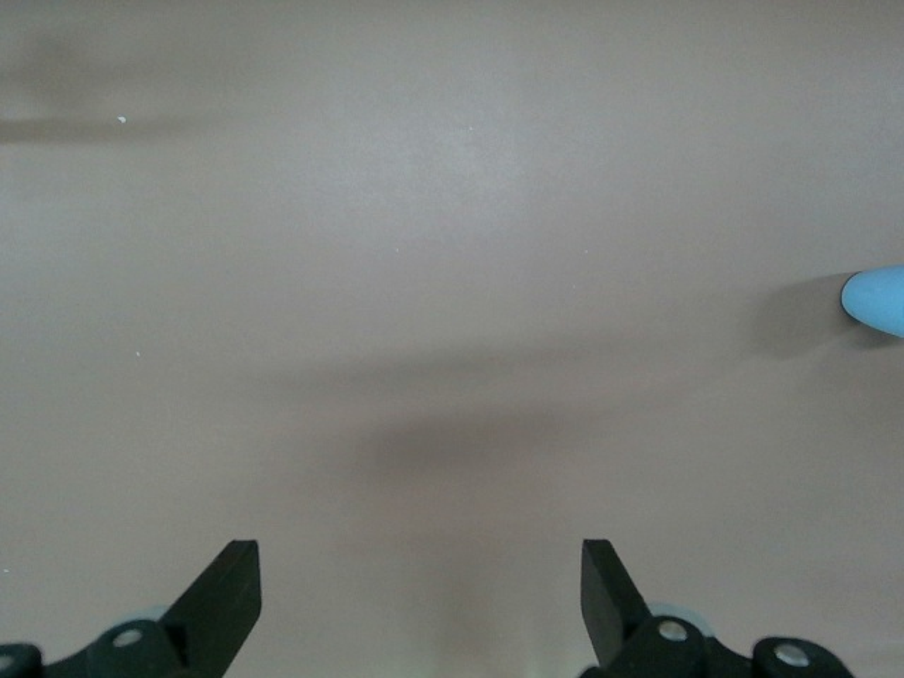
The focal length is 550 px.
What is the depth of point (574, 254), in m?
0.59
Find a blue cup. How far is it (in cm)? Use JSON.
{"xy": [879, 300], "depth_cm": 54.3}
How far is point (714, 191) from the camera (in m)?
0.57
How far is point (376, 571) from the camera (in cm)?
66.6
